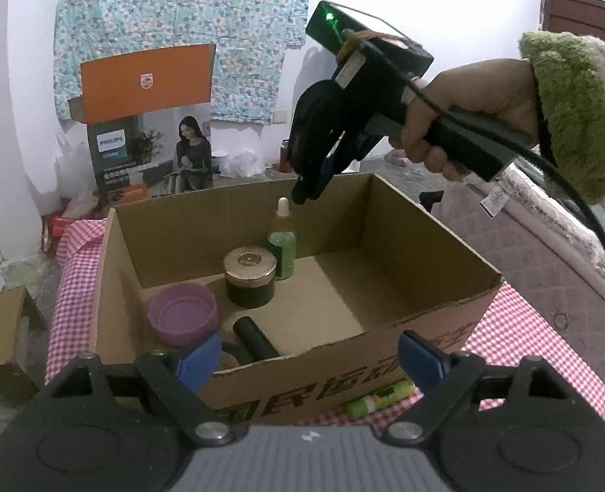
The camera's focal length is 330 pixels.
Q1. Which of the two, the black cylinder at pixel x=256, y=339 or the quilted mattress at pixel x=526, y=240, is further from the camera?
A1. the quilted mattress

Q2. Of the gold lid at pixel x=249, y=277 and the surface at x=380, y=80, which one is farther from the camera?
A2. the gold lid at pixel x=249, y=277

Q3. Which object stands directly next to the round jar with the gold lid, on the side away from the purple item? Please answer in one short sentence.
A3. The green dropper bottle stands next to the jar.

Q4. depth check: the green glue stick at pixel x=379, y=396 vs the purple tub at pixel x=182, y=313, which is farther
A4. the purple tub

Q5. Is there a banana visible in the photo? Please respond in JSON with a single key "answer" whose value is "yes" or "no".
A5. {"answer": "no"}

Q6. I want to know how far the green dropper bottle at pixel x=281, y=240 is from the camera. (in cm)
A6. 36.7cm

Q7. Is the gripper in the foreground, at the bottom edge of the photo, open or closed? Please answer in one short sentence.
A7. The gripper in the foreground is open.

